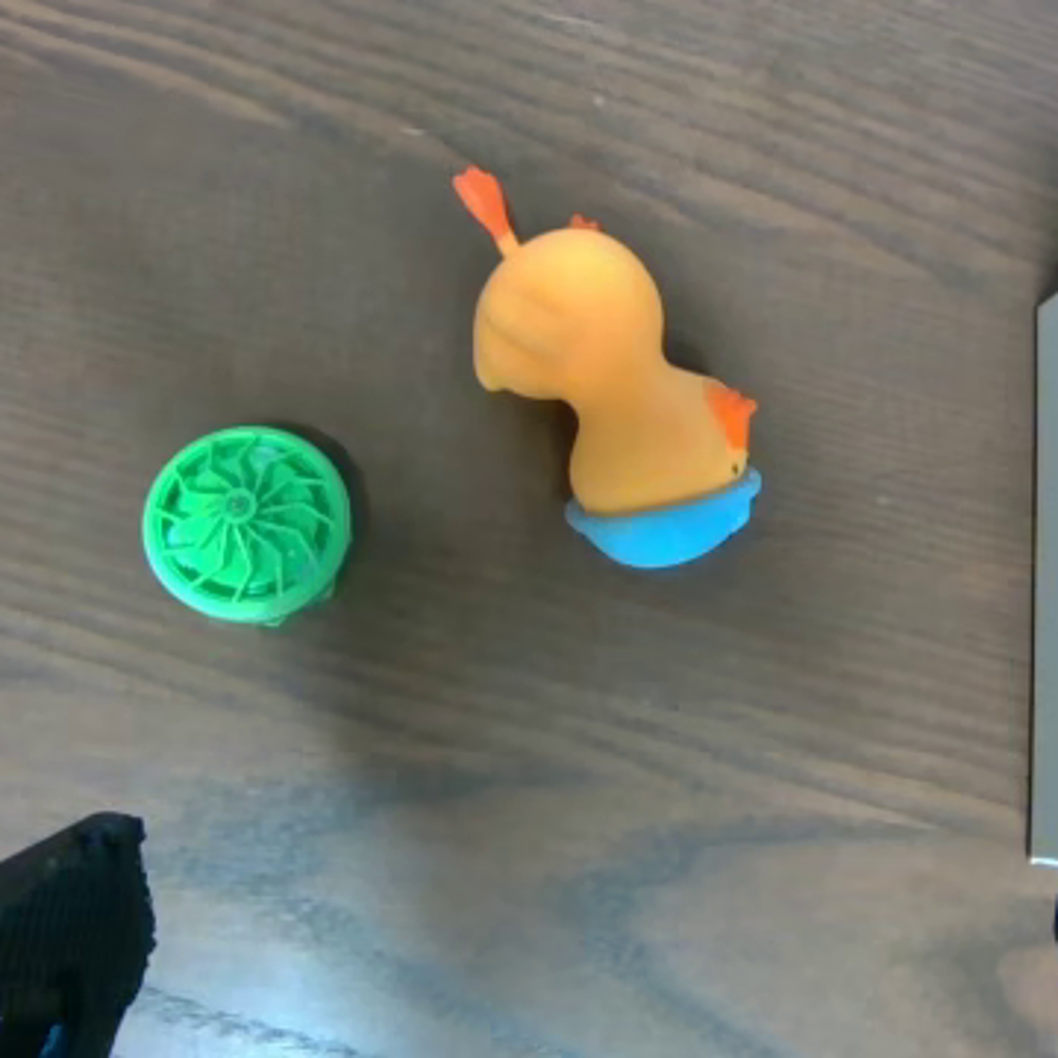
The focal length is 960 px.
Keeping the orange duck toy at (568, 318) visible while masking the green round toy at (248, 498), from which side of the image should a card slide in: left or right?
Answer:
left
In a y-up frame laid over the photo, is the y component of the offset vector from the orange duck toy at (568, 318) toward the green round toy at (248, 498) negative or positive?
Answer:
negative
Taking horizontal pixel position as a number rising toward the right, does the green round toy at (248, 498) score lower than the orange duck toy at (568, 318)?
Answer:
yes
